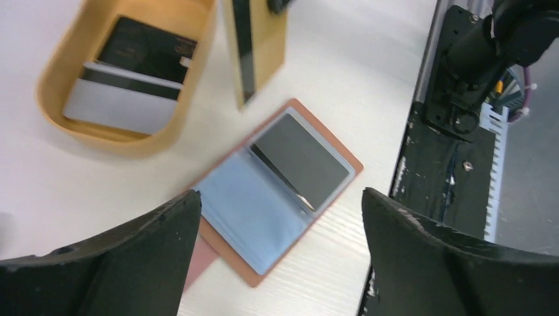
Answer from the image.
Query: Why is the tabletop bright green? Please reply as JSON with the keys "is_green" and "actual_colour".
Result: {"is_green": false, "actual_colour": "white"}
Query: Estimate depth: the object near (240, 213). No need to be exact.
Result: Close to 249 mm.
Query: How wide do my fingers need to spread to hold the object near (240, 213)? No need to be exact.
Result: About 96 mm across.
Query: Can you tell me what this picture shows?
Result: Shallow tan-edged trays or holders with dark and pale panels sit on a white surface, with dark gripper fingers in the foreground and some machinery with wires at the right.
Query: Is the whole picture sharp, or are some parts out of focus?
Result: Some parts are blurry, especially the gripper fingers up close.
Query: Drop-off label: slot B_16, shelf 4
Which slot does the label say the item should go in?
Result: Slot B_16
